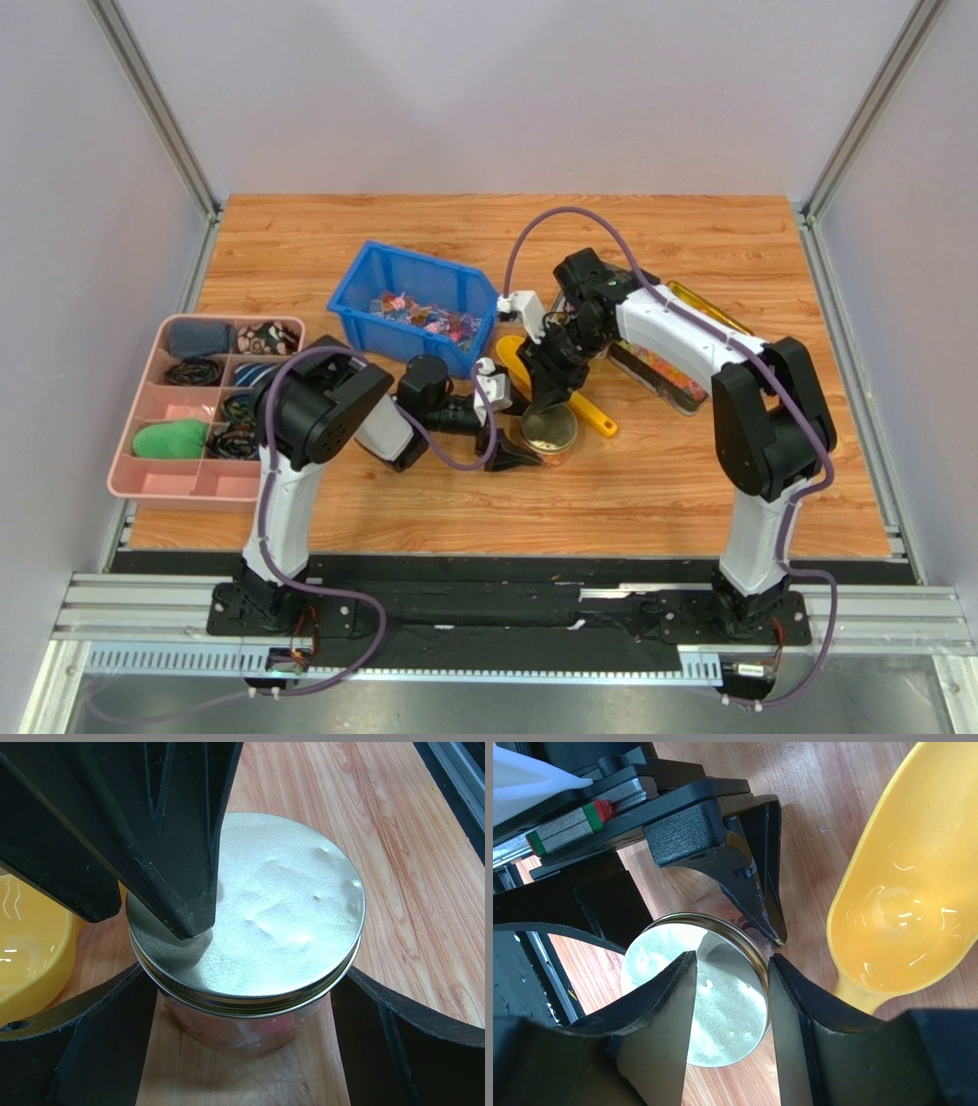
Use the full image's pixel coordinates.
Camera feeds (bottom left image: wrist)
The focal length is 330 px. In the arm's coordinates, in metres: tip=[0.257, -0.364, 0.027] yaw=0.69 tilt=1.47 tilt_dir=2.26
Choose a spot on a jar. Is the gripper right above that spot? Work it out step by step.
Jar: pixel (245, 1030)
Spot straight below the gripper: (245, 969)
Error right in the image ≈ 0.000 m
Error up in the image ≈ -0.034 m
Image right, in the arm's axes = (cos(yaw), sin(yaw)) = (cos(0.69), sin(0.69)) = (0.771, 0.637)
Image up, in the arm's axes = (-sin(yaw), cos(yaw)) = (-0.637, 0.771)
Move = error right * image right + error up * image up = 0.000 * (0.771, 0.637) + (-0.034) * (-0.637, 0.771) = (0.022, -0.026) m
New position = tip + move = (0.257, -0.364) + (0.022, -0.026) = (0.279, -0.390) m
Length of the move = sqrt(0.022^2 + (-0.026)^2) = 0.034 m
Lined up (within 0.02 m)? 0.034 >= 0.02, so no
